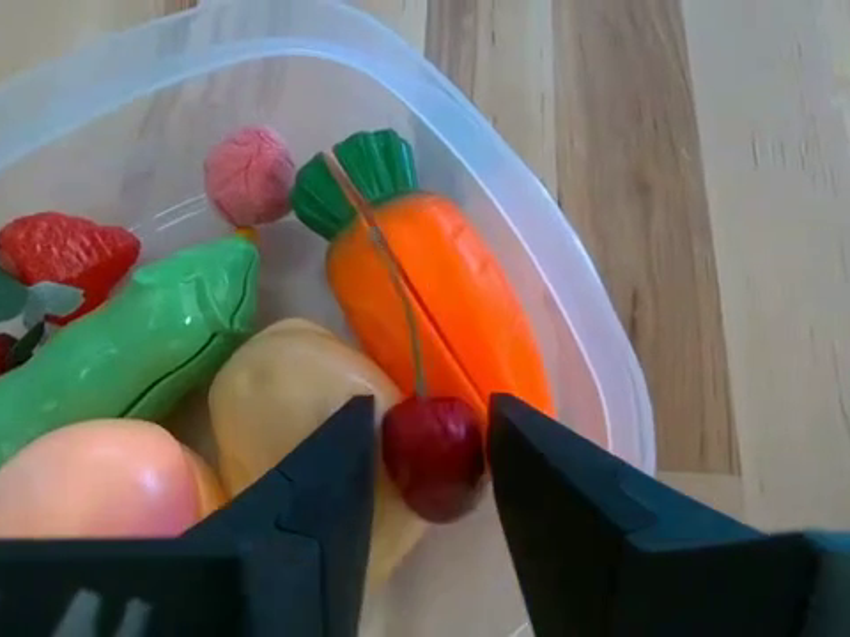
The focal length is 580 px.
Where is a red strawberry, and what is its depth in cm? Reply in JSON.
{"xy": [77, 253], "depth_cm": 14.4}
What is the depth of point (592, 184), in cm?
17.4
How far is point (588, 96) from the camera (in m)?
0.184
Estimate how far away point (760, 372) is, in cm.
15.1
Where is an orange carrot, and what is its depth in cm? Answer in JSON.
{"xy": [482, 361], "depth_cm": 11.6}
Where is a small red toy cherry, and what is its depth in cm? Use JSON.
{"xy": [431, 427], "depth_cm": 9.8}
